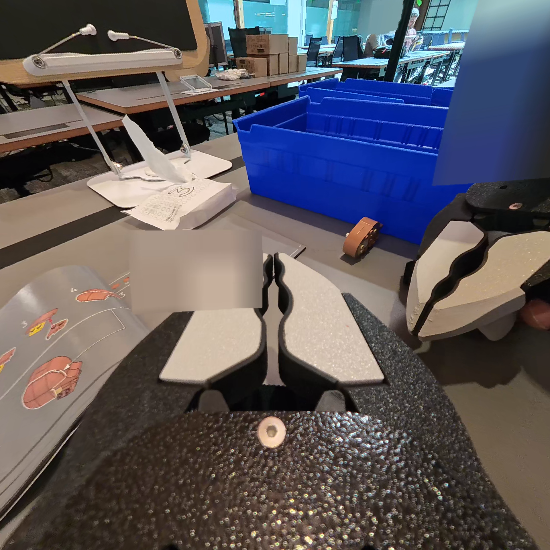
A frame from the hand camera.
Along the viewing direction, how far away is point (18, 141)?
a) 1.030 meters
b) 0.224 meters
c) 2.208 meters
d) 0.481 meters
a
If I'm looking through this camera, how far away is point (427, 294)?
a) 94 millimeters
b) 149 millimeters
b
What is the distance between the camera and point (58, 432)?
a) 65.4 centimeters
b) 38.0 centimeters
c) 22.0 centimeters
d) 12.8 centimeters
d
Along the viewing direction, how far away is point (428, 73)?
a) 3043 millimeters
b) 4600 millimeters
b
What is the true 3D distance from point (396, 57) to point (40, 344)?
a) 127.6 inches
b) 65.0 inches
b
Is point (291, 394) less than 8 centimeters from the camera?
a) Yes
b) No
b
